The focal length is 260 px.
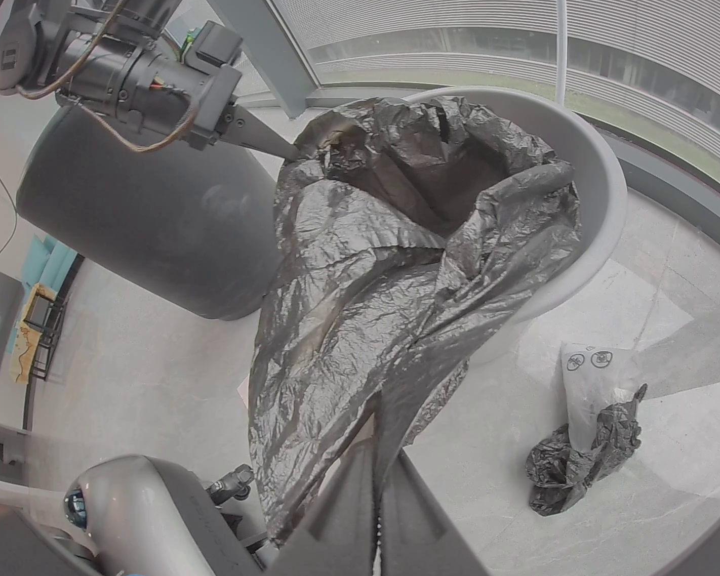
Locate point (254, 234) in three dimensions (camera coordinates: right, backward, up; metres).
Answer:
(-0.173, -0.415, 0.088)

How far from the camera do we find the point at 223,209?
36.1 cm

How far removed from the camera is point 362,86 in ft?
2.416

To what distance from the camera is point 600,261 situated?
0.097 metres

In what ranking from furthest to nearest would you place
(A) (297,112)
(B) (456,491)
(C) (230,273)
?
(A) (297,112), (C) (230,273), (B) (456,491)

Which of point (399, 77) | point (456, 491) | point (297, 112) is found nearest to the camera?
point (456, 491)

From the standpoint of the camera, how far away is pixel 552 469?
0.618ft

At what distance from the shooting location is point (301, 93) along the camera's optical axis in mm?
879

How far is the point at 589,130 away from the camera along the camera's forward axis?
0.125m

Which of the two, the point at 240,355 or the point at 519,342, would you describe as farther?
the point at 240,355

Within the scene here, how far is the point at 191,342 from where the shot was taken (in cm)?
57.5

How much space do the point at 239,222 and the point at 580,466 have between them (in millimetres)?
519

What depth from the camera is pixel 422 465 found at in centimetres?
27.6

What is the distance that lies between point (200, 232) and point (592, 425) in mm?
535

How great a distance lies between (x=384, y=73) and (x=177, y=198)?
2.286ft

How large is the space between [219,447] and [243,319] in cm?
25.8

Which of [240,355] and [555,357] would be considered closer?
[555,357]

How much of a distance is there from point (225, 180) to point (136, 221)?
0.444ft

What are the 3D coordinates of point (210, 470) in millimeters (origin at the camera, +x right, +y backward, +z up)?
(-291, -398, -344)

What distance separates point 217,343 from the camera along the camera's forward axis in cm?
52.7

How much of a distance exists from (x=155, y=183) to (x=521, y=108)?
0.405m

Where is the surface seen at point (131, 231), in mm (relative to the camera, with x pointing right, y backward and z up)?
(-304, -284, 79)

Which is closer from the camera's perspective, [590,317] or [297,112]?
[590,317]
